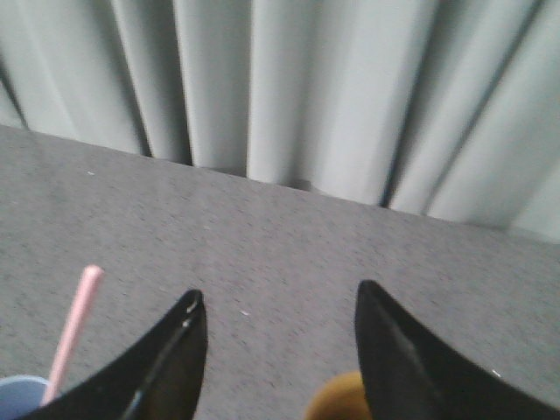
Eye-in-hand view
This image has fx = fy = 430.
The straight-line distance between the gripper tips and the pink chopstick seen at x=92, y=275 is 15 centimetres.
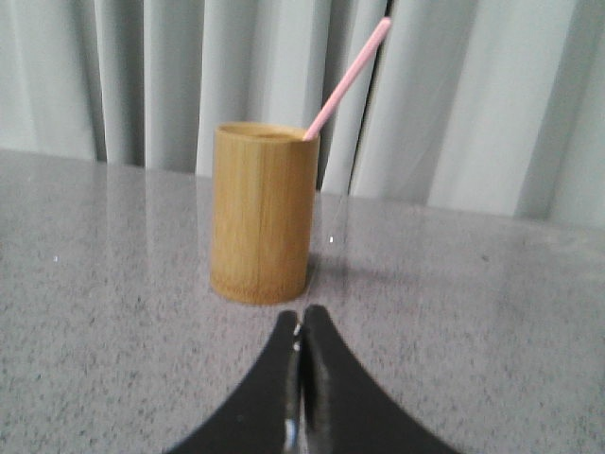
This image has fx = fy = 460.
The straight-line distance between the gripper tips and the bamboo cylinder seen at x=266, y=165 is 21 centimetres.
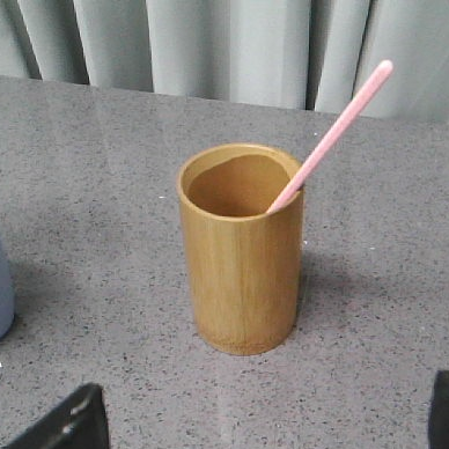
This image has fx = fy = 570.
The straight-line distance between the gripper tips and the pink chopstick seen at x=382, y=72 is 21 centimetres.
